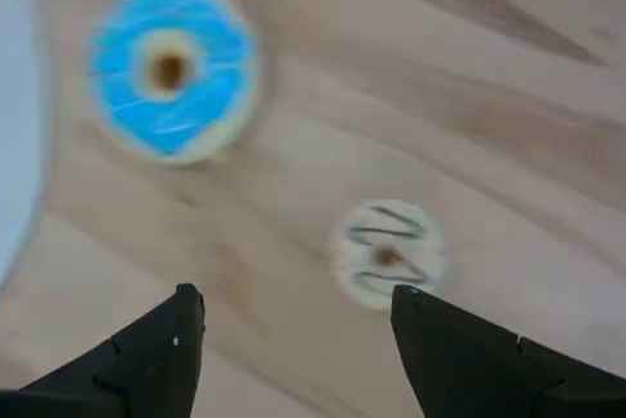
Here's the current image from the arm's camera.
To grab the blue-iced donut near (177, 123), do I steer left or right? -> left
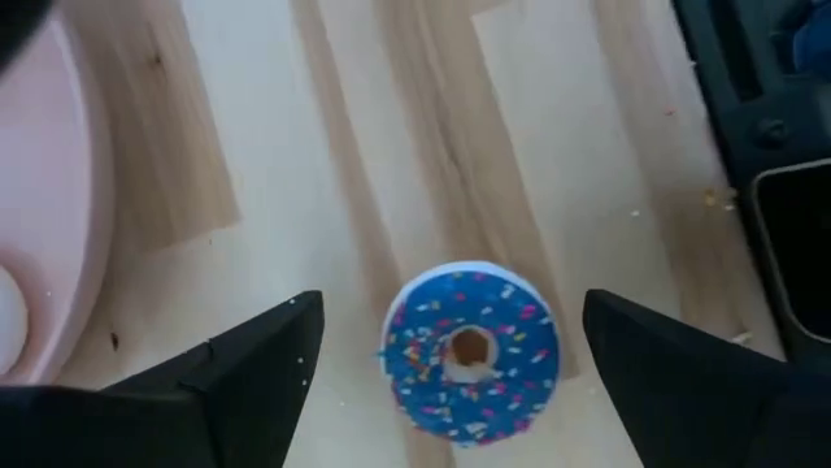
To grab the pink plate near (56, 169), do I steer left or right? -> left
